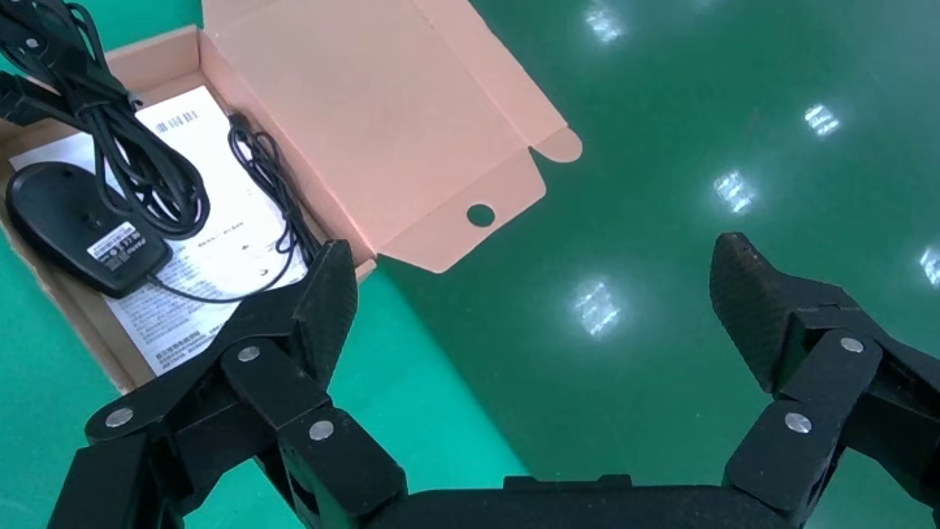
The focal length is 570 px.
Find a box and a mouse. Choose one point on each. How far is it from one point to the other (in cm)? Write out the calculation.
Box: at (349, 51), depth ≈ 49.5 cm
Mouse: at (108, 248), depth ≈ 39.4 cm
Difference across the image ≈ 22.1 cm
Depth difference = 49.5 - 39.4 = 10.1 cm
Straight-line distance = sqrt(difference across the image^2 + depth difference^2) = sqrt(22.1^2 + 10.1^2) = 24.3 cm
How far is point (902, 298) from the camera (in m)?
0.679
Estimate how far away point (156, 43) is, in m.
0.450
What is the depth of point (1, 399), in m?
0.352
